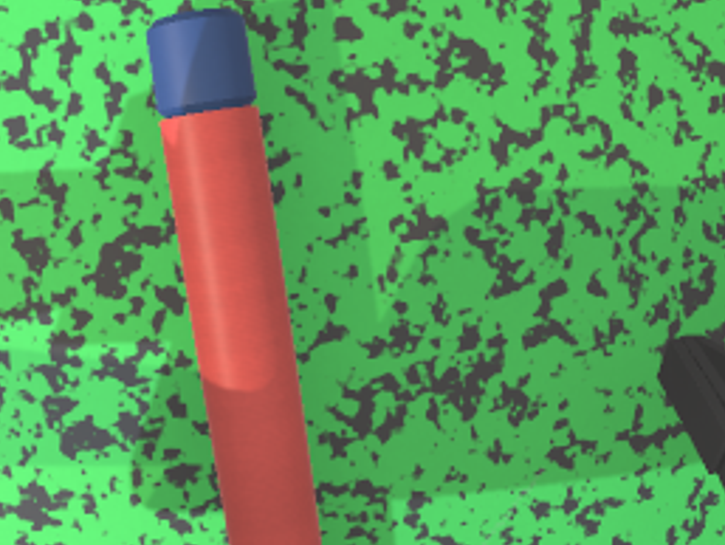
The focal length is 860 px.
the camera and the pen at (244,348) less than 6 centimetres apart?
Nope

Compared with the point at (204,145), is the point at (512,337) closer to the camera?
Nope

How far do you reckon the pen at (244,348) is from the point at (562,148)?
4.6 centimetres

